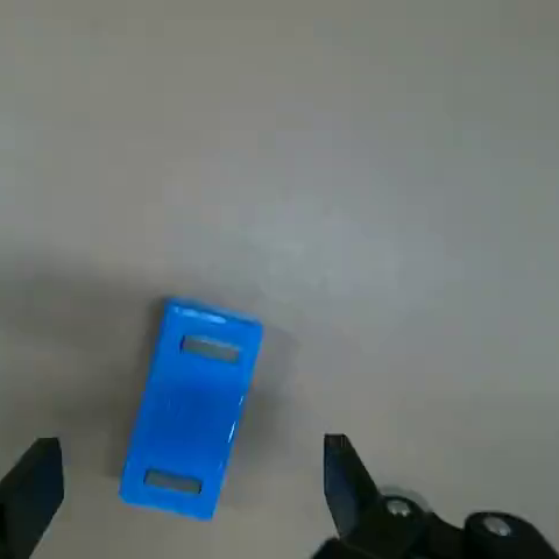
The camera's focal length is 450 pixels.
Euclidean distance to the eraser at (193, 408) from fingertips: 74 mm.
